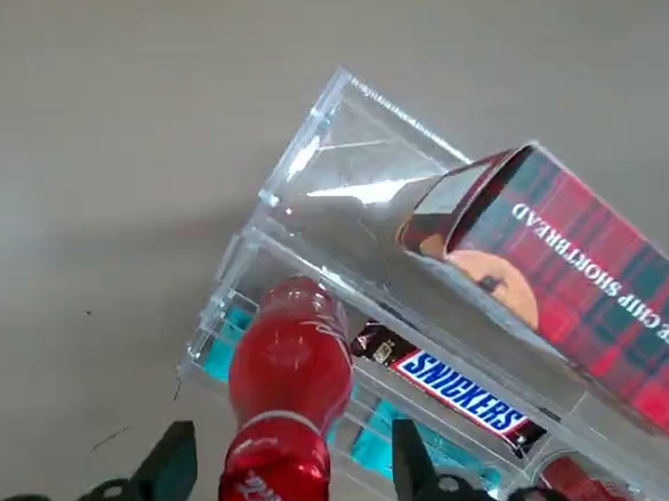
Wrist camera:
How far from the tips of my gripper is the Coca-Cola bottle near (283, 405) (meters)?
Approx. 0.030 meters

